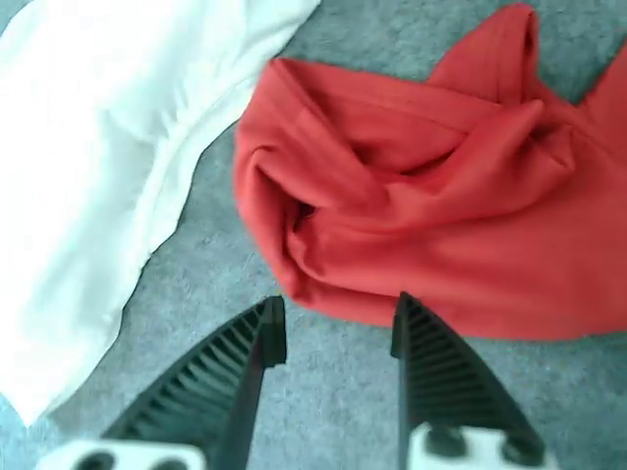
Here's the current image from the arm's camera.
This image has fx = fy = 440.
How far does the camera sit from pixel (369, 259)? A rough figure will do. Say it as you would aloud.

two hundred twenty-nine millimetres

How far does the camera sit from pixel (168, 275)? A rough figure will do. Say it as you would aloud.

two hundred eighty-two millimetres

How far does the camera sit from pixel (361, 430)? A rough figure will do. Say it as you would aloud.

two hundred sixty-three millimetres

How far does the camera sit from pixel (264, 105)? A rough figure will do. Say it as you would aloud.

two hundred twenty-nine millimetres

How far does the camera sit from pixel (474, 413)? A rough figure will do. Say it as you would aloud.

eighty-four millimetres

How far does the camera sit from pixel (262, 163)? A rough figure will do. Say it as you would aloud.

two hundred sixteen millimetres

how far away is pixel (393, 385) from the camera in this shot
A rough figure will do. Say it as you would aloud.

two hundred fifty-eight millimetres

